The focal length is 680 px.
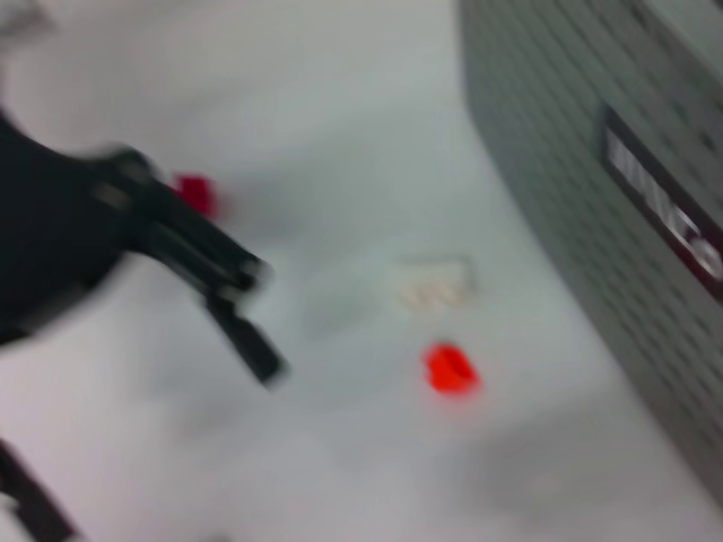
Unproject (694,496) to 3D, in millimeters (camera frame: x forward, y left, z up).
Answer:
(236, -111, -76)

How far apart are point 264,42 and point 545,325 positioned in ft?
0.69

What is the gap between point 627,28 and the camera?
153 mm

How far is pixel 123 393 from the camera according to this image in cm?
28.3

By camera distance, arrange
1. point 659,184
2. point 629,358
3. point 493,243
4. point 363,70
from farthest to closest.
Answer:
1. point 363,70
2. point 493,243
3. point 629,358
4. point 659,184

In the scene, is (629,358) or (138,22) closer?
(629,358)

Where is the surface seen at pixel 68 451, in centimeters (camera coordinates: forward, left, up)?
(27.5, 12.0, -7.0)

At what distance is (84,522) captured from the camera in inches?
10.30

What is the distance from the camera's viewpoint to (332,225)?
0.31 metres

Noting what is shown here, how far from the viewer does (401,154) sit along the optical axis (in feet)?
1.05

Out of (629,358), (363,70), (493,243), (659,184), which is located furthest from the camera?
(363,70)

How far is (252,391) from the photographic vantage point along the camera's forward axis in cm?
27.6

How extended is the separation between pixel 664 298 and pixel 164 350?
0.20 metres

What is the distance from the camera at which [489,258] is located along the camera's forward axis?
289 mm

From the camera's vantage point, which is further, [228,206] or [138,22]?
[138,22]

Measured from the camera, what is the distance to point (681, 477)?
23.9 centimetres

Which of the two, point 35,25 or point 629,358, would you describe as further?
point 35,25

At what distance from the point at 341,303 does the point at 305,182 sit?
0.215ft

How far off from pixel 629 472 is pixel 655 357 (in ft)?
0.17

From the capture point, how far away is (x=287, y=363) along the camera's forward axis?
279mm

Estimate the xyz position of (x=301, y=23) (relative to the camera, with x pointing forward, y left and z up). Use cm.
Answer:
(36.5, 3.6, 13.4)

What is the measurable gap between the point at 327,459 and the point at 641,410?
0.382 ft

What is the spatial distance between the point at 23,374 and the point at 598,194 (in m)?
0.24
